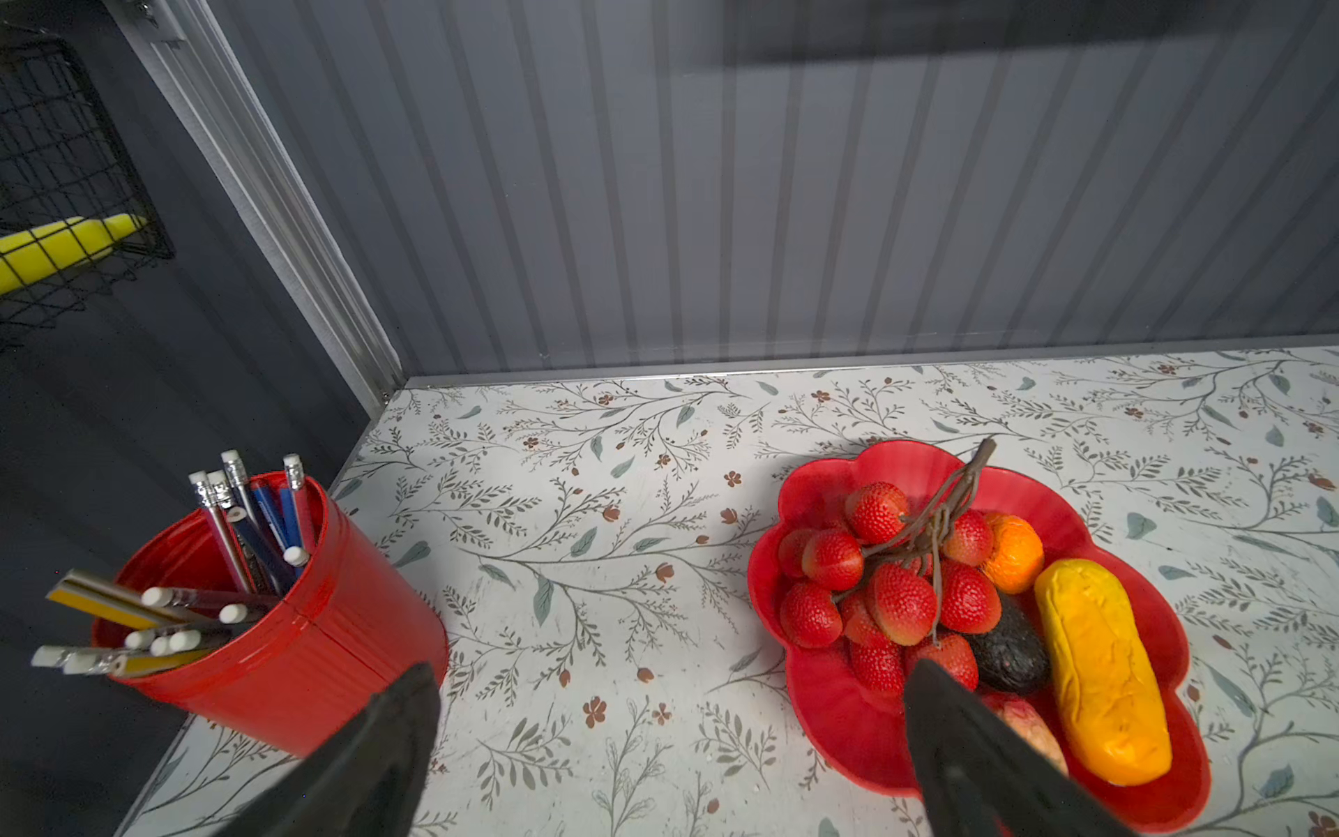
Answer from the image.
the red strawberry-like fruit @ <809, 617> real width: 3.5 centimeters.
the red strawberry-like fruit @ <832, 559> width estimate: 3.6 centimeters.
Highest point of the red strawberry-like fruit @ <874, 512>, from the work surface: 11.5 centimeters.
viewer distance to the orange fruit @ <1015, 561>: 31.7 centimeters.
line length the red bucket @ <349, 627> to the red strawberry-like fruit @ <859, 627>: 28.9 centimeters.
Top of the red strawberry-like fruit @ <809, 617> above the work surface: 6.5 centimeters.
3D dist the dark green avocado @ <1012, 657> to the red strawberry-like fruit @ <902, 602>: 8.9 centimeters.
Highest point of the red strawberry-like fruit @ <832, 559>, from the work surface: 9.3 centimeters.
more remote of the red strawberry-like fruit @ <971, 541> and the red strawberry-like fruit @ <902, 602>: The red strawberry-like fruit @ <971, 541>.
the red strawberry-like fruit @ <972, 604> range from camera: 27.2 centimeters.
